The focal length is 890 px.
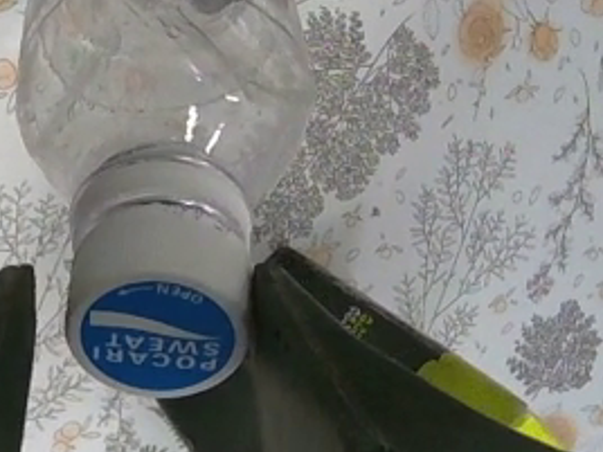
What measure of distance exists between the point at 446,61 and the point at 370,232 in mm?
95

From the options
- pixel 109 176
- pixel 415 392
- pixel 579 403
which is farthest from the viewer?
pixel 579 403

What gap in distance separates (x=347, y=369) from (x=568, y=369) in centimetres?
48.5

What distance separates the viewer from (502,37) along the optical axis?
0.473 meters

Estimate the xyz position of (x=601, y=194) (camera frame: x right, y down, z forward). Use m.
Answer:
(0.165, -0.019, 0.529)

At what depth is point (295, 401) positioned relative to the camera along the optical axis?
9.9 cm

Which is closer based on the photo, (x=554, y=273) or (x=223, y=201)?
(x=223, y=201)

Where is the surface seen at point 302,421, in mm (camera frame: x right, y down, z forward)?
(0, 20, 96)

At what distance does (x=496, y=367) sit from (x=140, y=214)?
0.424 m

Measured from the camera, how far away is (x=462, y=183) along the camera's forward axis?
19.14 inches

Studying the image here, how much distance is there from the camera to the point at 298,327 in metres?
0.111

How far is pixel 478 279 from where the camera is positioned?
0.507 metres

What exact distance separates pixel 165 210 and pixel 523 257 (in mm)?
406

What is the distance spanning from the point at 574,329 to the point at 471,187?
0.388 ft

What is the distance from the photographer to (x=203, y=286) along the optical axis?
0.428ft

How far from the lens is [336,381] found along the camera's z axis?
91mm

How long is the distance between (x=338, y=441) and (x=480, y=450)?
1.4 cm

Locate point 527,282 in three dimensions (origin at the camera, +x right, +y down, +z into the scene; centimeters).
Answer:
(12.3, 3.0, 52.3)

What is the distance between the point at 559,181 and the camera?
51.4cm

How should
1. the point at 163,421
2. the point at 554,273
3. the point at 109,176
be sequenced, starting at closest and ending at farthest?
the point at 109,176 < the point at 163,421 < the point at 554,273

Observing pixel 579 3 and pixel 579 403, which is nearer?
pixel 579 3

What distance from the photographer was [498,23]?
18.49 inches

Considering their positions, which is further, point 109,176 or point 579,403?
point 579,403
